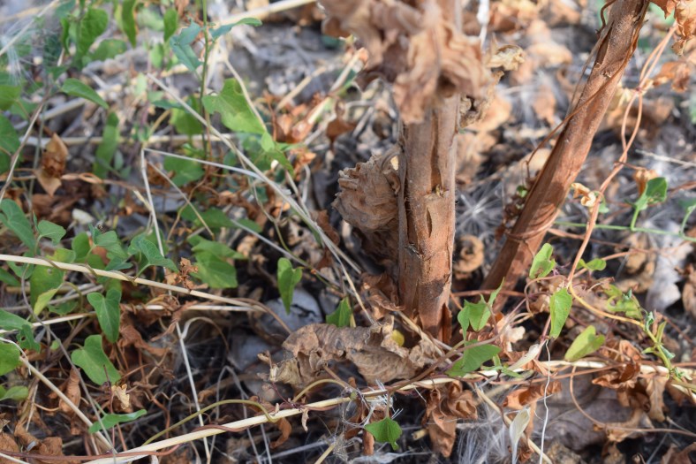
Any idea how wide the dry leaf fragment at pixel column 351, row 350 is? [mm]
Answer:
About 34 millimetres.
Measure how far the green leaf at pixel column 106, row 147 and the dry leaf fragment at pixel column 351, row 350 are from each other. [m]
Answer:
approx 0.254 metres
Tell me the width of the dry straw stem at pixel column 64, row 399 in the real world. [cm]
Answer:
Maybe 0.3 centimetres.
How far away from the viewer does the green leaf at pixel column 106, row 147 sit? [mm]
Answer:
597 millimetres, roughly.
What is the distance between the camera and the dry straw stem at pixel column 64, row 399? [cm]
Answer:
It's about 47.1 centimetres away.
